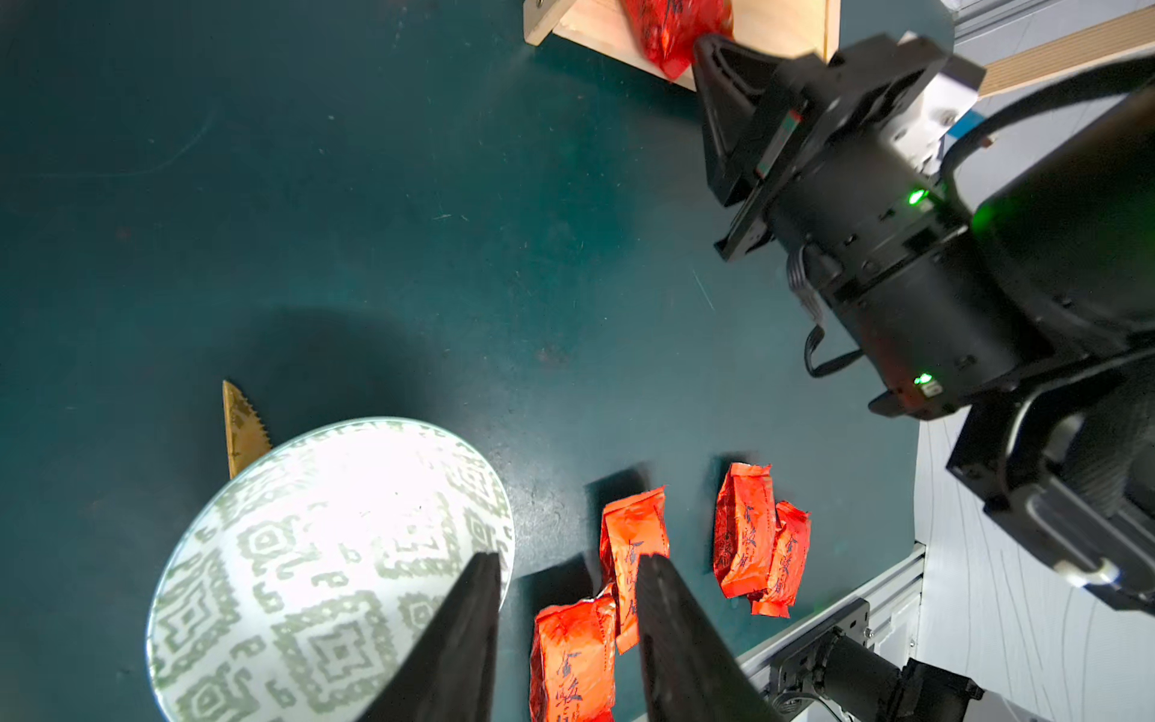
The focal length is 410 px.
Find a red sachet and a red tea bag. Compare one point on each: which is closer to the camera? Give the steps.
Red sachet: pixel (571, 657), depth: about 23.7 cm
Red tea bag: pixel (743, 522), depth: about 32.5 cm
Depths: 23.7 < 32.5
Answer: red sachet
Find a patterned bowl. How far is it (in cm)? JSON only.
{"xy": [319, 560], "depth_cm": 17.7}
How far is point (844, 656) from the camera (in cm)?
42.2
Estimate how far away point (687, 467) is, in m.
0.32
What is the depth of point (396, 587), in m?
0.19
